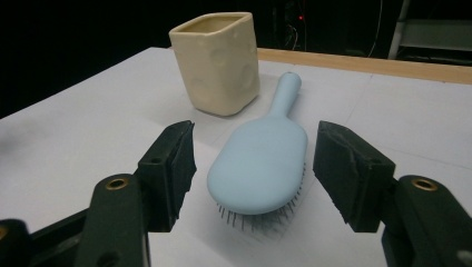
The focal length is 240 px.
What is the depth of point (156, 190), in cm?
7.4
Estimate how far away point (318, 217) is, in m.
0.189
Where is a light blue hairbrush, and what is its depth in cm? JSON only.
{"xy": [256, 170], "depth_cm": 17.5}
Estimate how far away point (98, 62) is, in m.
0.787
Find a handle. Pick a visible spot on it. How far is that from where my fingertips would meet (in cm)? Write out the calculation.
Where the fingertips would meet: pixel (254, 147), depth ≈ 11.2 cm
Handle: pixel (288, 85), depth ≈ 30.0 cm
Forward = object depth - fingertip depth = 30.0 - 11.2 = 18.8 cm
Right of the fingertips ≈ 5.7 cm
Down from the fingertips ≈ -6.6 cm
Straight-line distance = sqrt(forward^2 + right^2 + down^2) = sqrt(18.8^2 + 5.7^2 + (-6.6)^2) = 20.7 cm
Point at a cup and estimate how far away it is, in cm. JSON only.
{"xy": [214, 40], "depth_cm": 24.8}
